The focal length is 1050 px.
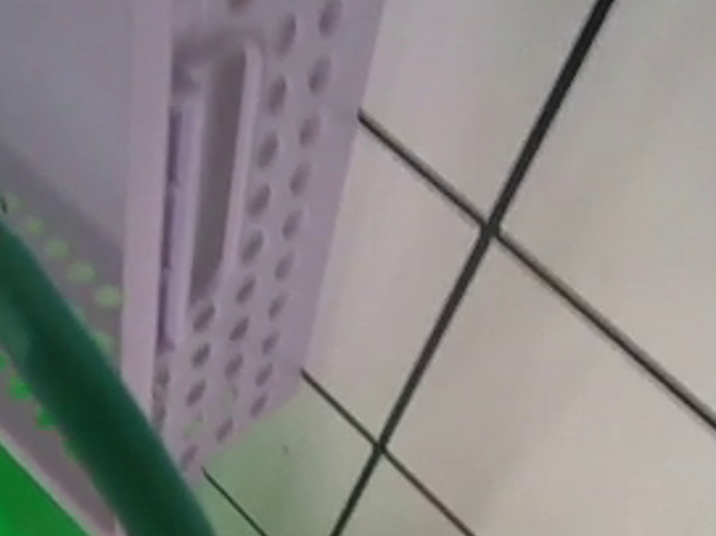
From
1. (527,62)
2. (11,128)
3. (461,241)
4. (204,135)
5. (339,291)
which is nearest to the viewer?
(204,135)

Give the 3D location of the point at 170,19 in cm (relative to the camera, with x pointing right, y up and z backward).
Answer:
(-3.1, 4.0, -17.7)

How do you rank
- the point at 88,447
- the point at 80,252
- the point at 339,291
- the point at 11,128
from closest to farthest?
the point at 88,447 < the point at 339,291 < the point at 80,252 < the point at 11,128

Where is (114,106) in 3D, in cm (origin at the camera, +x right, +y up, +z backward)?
(-7.9, 5.1, -34.7)

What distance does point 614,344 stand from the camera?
24.5cm

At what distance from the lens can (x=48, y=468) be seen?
0.31 m

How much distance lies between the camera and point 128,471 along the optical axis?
53 mm

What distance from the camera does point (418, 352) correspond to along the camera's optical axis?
0.971ft

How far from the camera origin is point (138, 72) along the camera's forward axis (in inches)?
7.46

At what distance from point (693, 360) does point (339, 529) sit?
0.570 feet

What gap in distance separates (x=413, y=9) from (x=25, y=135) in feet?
0.67

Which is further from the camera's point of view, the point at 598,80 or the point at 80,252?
the point at 80,252

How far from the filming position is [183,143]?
0.662 ft

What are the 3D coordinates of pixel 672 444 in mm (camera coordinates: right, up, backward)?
(75, -42, -245)

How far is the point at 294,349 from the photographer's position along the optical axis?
32.1 cm

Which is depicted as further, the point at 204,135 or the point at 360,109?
the point at 360,109

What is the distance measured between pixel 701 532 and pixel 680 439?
0.03 m

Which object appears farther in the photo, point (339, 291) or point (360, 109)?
point (339, 291)

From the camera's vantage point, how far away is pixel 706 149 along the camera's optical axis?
8.27 inches

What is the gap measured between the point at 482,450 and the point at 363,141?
0.304 ft

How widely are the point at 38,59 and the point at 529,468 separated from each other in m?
0.22

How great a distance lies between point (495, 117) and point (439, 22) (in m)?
0.03

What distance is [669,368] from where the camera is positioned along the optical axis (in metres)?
0.24
